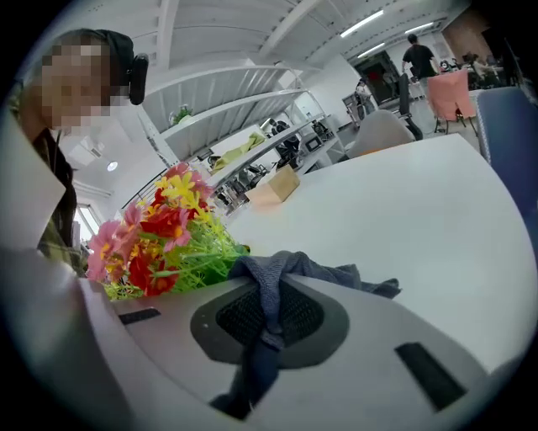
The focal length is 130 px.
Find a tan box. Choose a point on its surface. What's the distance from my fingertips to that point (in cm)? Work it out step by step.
Where the fingertips would meet: at (264, 271), depth ~ 10.7 cm
Tan box: at (279, 188), depth ~ 40.8 cm
Forward = object depth - fingertip depth = 40.8 - 10.7 = 30.1 cm
Right of the fingertips ~ 2.9 cm
Down from the fingertips ~ -12.9 cm
Total distance = sqrt(forward**2 + right**2 + down**2) = sqrt(30.1**2 + 2.9**2 + (-12.9)**2) = 32.9 cm
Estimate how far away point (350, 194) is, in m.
0.239
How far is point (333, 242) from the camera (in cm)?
18.2
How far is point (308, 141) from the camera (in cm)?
162.8
